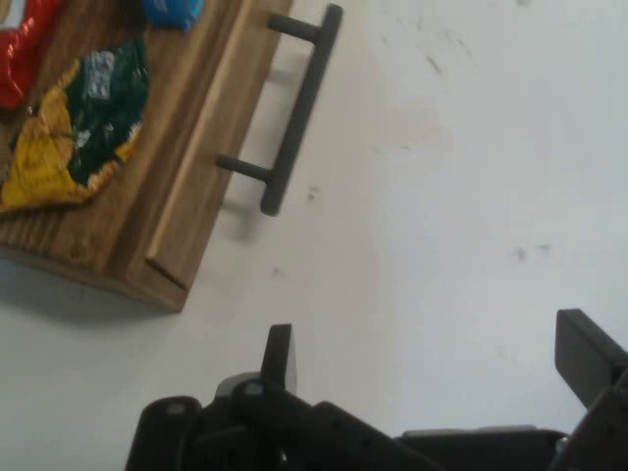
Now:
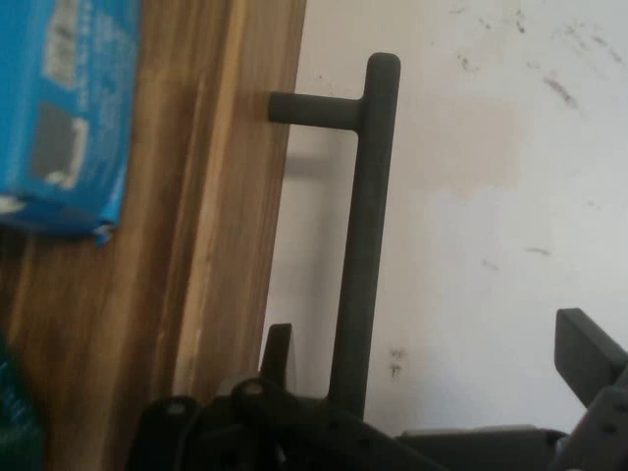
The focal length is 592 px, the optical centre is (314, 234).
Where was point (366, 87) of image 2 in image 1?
[323, 22]
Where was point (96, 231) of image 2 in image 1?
[182, 24]
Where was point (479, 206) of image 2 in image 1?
[375, 117]
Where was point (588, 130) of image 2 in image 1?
[444, 88]
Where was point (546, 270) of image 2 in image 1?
[405, 157]
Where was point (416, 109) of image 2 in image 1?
[351, 58]
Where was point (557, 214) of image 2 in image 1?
[418, 129]
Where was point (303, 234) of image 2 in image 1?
[270, 113]
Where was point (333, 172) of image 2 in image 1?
[295, 82]
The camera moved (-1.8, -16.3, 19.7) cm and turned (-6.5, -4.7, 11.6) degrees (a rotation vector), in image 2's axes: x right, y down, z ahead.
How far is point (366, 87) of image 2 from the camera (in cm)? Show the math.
Match in image 1: (323, 22)
Lens distortion: small
Without the rotation = (323, 22) rotated by (6.5, 4.7, -11.6) degrees = (321, -60)
Shift in y = -60 - 87 = -147 px
Pixels from centre = -60 - 234 = -294 px
Depth = (focal length × move down - pixels from centre × move ahead) / shift = (592 × (-16.3) - (-294) × 19.7) / (-147) = (-9649.6 - (-5791.8)) / (-147) = -3857.8 / (-147) = 26.2 cm
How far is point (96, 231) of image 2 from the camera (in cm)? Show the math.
Match in image 1: (182, 24)
Lens distortion: small
Without the rotation = (182, 24) rotated by (6.5, 4.7, -11.6) degrees = (180, -23)
Shift in y = -23 - 231 = -254 px
Pixels from centre = -23 - 234 = -257 px
Depth = (focal length × move down - pixels from centre × move ahead) / shift = (592 × (-16.3) - (-257) × 19.7) / (-254) = (-9649.6 - (-5062.9)) / (-254) = -4586.7 / (-254) = 18.1 cm
